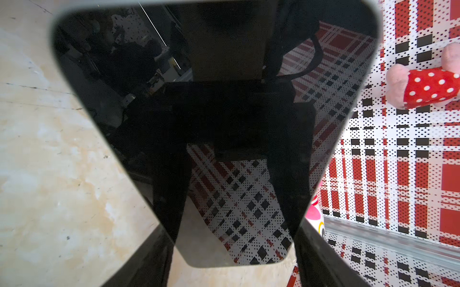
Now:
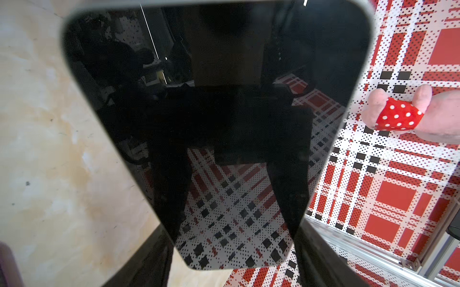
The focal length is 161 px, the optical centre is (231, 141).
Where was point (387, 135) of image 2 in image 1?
[428, 110]
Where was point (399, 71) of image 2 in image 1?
[417, 38]
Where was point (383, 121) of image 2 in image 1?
[412, 98]
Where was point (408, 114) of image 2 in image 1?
[442, 81]
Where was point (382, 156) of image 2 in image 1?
[431, 136]
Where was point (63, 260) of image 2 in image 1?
out of view
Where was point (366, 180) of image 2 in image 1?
[420, 167]
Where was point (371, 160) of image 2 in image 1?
[417, 143]
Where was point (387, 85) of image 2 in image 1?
[407, 57]
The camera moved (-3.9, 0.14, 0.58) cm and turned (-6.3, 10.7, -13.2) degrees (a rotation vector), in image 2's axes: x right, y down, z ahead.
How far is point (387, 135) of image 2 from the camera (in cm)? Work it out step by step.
In image 1: (428, 110)
Lens distortion: small
With the camera's turn undone = (428, 110) rotated by (6.3, -10.7, 13.2) degrees = (371, 134)
Parallax in x = 371 - 387 = -16 px
Pixels from centre = 371 - 231 = 140 px
Depth = (focal length × move right - pixels from centre × move ahead) / parallax = (161 × (-3.9) - 140 × 0.58) / (-16) = (-627.9 - 81.2) / (-16) = -709.1 / (-16) = 44.3 cm
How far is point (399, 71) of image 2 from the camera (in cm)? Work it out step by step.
In image 1: (417, 38)
Lens distortion: small, but non-square pixels can throw off triangulation
Depth by eye ≈ 39.9 cm
